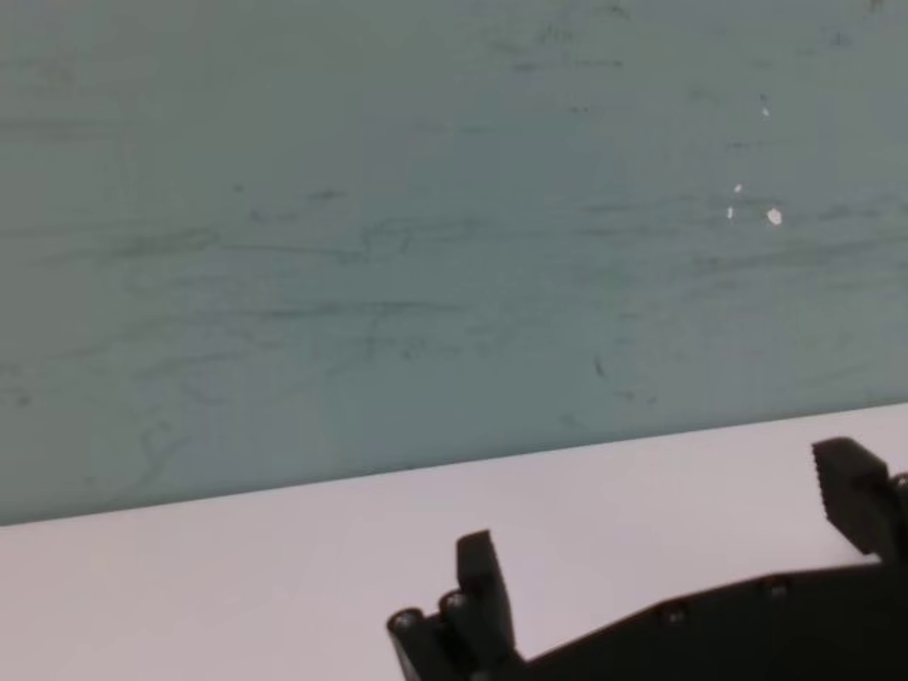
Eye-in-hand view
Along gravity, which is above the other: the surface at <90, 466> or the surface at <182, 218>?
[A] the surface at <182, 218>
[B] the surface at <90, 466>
A
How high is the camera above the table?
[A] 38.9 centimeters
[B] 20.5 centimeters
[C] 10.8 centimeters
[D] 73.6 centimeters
B
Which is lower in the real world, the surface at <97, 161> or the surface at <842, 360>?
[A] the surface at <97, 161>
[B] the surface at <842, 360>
B
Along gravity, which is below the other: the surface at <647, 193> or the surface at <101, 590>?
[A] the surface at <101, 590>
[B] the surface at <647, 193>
A
